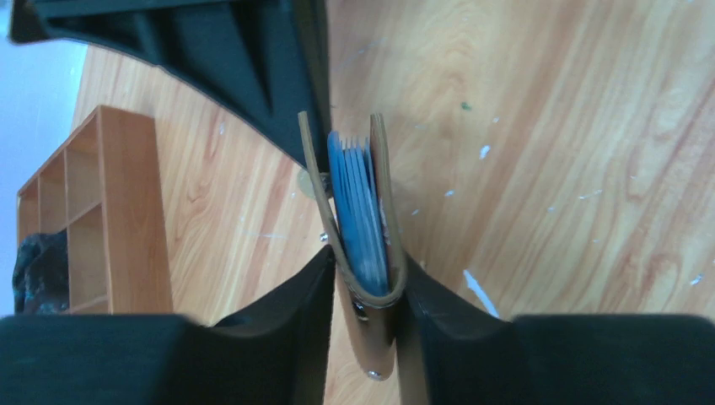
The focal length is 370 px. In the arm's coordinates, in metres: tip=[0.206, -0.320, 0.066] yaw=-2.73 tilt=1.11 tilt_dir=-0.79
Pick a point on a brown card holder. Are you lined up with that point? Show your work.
Brown card holder: at (368, 310)
Going straight down, the gripper lands at: (421, 252)
Error right in the picture ≈ 0.015 m, after correcting for the viewing angle (in raw pixels, the point is left of the landing spot)
Error up in the picture ≈ -0.020 m
Picture right, in the arm's axes = (cos(yaw), sin(yaw)) = (cos(-2.73), sin(-2.73)) = (-0.916, -0.400)
Picture up, in the arm's axes = (-sin(yaw), cos(yaw)) = (0.400, -0.916)
Move = error right × picture right + error up × picture up = 0.015 × (-0.916, -0.400) + (-0.020) × (0.400, -0.916) = (-0.022, 0.012) m
Target = tip + move = (0.206, -0.320) + (-0.022, 0.012) = (0.184, -0.308) m
Length of the move = √((-0.022)² + 0.012²) = 0.025 m
Lined up (within 0.02 m)? 0.025 ≥ 0.02, so no
